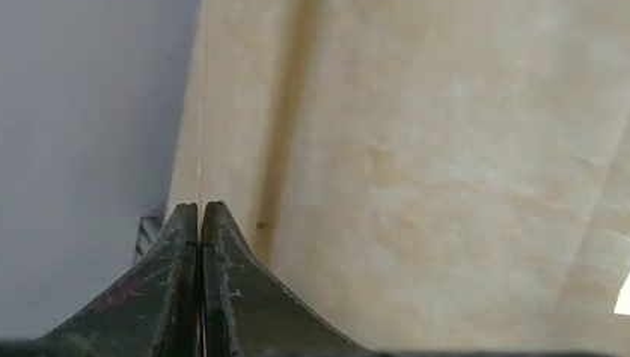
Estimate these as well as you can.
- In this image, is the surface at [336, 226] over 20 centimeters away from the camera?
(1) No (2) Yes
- (2) Yes
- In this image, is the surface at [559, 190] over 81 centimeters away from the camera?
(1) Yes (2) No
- (2) No
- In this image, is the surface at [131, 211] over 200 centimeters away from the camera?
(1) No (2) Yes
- (1) No
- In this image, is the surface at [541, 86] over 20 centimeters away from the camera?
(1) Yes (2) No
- (1) Yes
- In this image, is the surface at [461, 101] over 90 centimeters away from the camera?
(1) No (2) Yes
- (1) No
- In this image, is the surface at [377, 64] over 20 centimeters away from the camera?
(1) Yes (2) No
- (1) Yes
